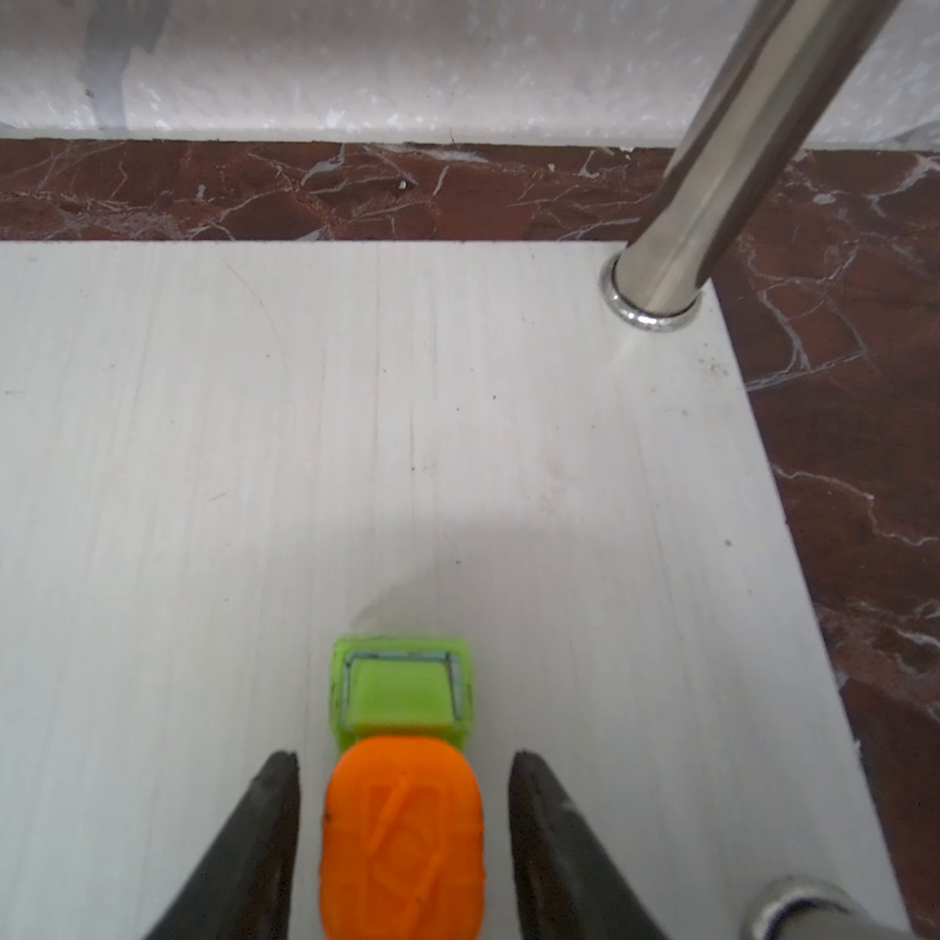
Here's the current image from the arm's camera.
A scan reads the image's pixels row by row starting from the bottom. Which does it reach first, the chrome post at x=716, y=162 or the orange-and-green car at x=403, y=820?
Answer: The orange-and-green car
Two claims: the chrome post at x=716, y=162 is to the left of the orange-and-green car at x=403, y=820, or the chrome post at x=716, y=162 is to the right of the orange-and-green car at x=403, y=820, from the camera's view. Which direction appears in the false claim: right or left?
Answer: Left
Placing a thin print of this photo face up on a lightbox and looking down, which side would the chrome post at x=716, y=162 appear on: left or right?
Answer: Right
If the two were slid sideways, each keeping its distance from the camera, until they overlapped in the picture, which of the orange-and-green car at x=403, y=820 or the chrome post at x=716, y=162 would be partly hidden?
Answer: The chrome post
